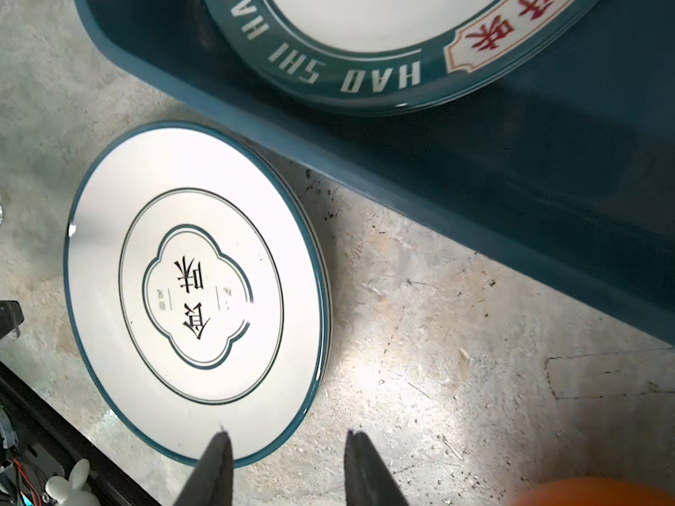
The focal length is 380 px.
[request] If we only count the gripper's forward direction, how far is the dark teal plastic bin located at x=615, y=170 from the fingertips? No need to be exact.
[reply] 0.08 metres.
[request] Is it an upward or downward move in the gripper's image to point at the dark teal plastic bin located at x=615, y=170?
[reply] Up.
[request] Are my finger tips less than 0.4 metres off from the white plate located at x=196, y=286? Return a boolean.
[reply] True
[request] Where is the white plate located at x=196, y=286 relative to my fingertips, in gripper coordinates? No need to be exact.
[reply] 0.06 metres to the left, then 0.05 metres down, then 0.15 metres forward.
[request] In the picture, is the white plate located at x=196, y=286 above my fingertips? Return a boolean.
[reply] True.
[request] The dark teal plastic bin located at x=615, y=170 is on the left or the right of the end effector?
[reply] Right.
